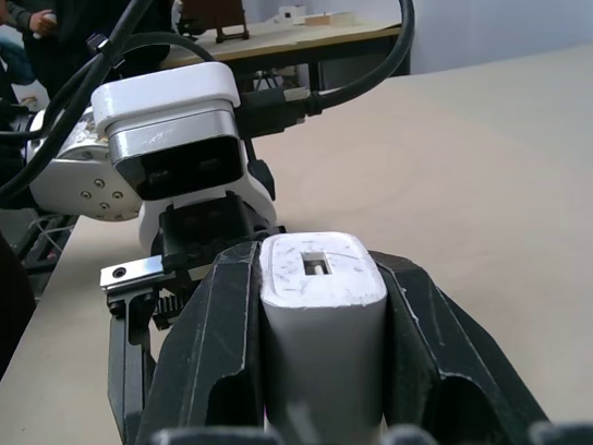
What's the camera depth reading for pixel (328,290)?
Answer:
7.2 centimeters
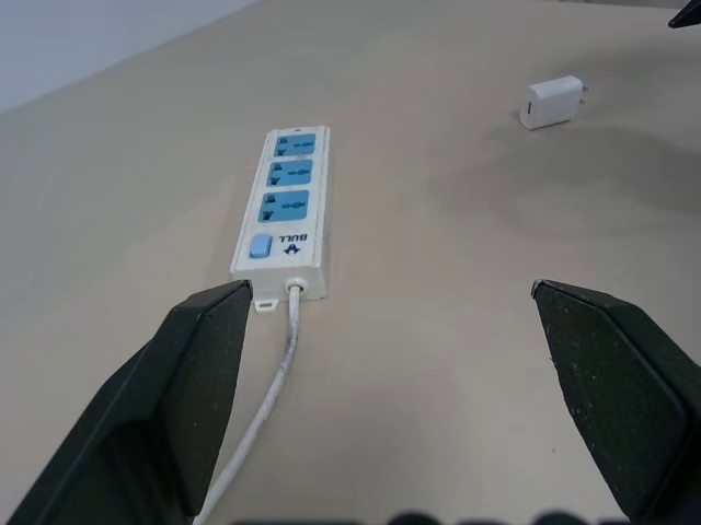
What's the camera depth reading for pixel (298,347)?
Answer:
25.7 centimeters
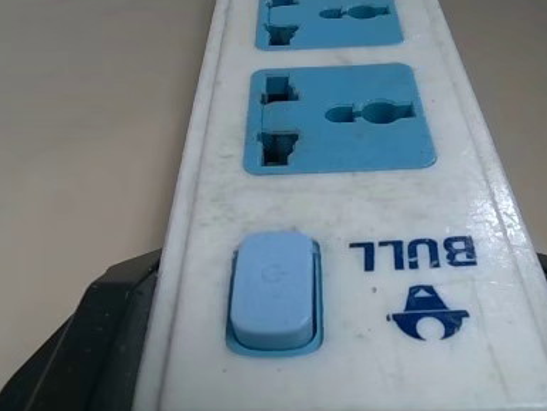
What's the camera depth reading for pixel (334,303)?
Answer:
7.5 centimeters
